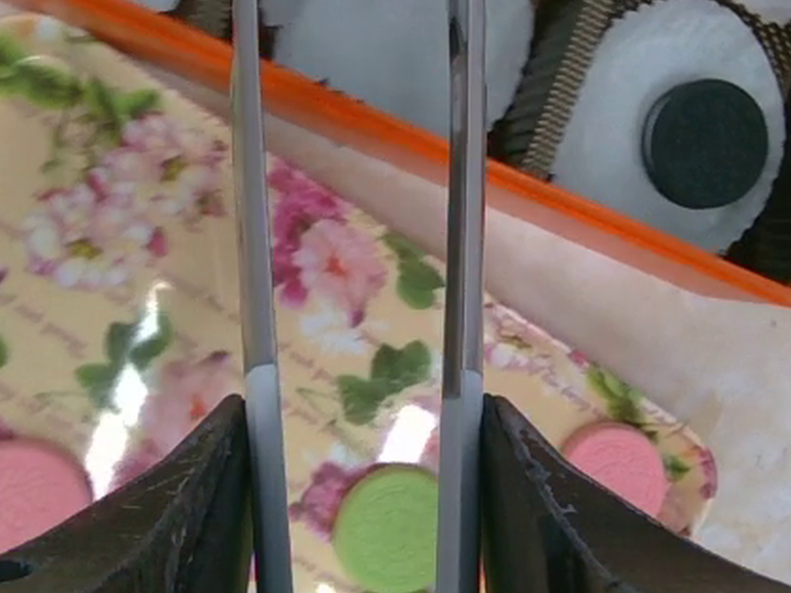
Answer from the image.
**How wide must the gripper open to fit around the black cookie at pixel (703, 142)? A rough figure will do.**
48 mm

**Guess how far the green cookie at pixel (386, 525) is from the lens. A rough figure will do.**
282 mm

